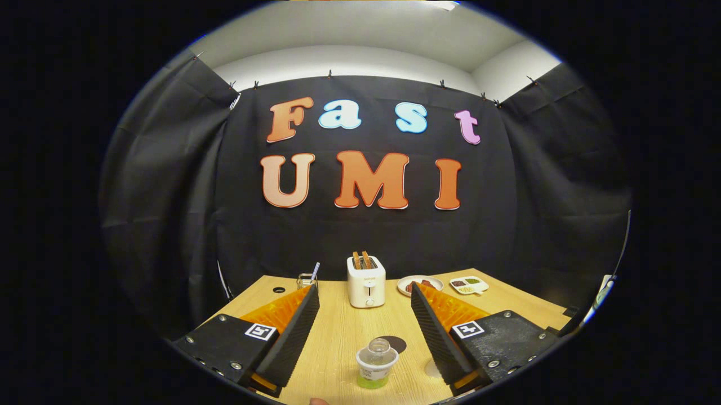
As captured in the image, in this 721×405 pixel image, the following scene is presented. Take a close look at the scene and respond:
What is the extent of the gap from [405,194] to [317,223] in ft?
1.425

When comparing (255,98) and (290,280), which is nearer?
(290,280)

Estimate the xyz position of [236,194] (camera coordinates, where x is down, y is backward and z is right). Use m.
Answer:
(-0.088, -0.783, -0.665)

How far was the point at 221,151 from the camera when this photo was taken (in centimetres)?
75.8

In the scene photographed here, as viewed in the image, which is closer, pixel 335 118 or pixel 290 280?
pixel 290 280

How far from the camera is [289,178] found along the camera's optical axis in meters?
0.816

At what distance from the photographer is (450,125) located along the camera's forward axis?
35.98 inches

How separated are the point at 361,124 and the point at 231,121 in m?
0.808

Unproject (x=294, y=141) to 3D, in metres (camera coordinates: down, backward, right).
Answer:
(-0.395, -0.823, -0.354)

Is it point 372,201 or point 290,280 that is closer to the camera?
point 290,280

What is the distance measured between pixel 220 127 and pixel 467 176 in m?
1.477

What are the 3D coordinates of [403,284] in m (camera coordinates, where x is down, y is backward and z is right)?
(0.353, -0.689, 0.154)

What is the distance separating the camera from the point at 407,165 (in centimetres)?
86.5

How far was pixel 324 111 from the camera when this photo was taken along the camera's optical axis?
2.761 feet

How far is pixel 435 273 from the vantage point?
86.3 centimetres

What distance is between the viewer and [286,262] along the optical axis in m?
0.816

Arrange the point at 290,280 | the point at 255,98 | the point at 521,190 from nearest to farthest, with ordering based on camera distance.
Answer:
1. the point at 290,280
2. the point at 255,98
3. the point at 521,190

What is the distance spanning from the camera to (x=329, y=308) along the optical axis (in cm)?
52.2

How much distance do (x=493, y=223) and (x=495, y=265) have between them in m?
0.320

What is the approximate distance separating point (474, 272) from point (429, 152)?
0.752m

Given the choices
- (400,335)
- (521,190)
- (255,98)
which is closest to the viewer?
(400,335)

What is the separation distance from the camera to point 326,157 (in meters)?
0.831

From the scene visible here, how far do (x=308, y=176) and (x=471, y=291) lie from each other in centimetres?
90.7
